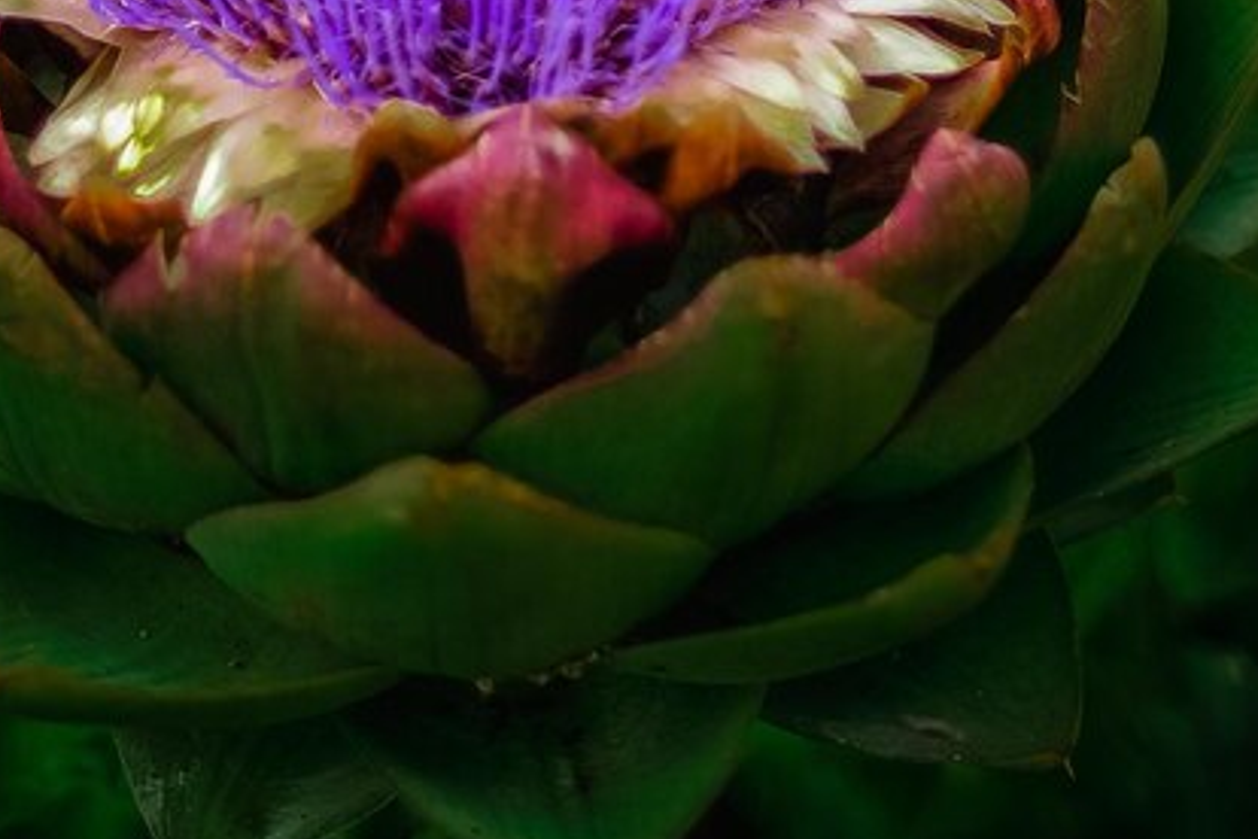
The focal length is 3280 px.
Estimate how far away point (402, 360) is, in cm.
22.8
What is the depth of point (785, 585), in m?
0.242
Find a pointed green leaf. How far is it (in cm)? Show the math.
Position in the image: (451, 566)
Endpoints: (195, 548), (688, 579)
Span in the image = sqrt((688 - 195)**2 + (579 - 548)**2) = 494 px
Actual span ~ 3.4 cm
Depth = focal length * actual span / span in the image = 3280 * 3.4 / 494 = 22.6 cm
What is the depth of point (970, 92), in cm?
24.5
